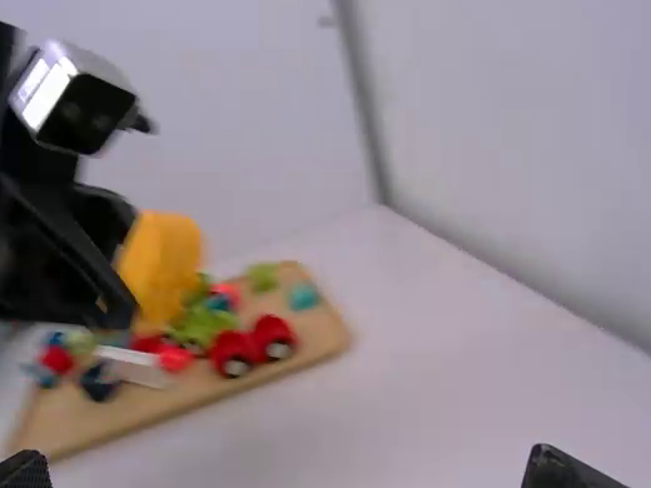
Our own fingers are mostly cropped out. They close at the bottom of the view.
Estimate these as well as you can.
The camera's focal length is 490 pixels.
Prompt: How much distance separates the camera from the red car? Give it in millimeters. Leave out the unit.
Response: 510

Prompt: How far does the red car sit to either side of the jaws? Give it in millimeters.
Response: 49 to the left

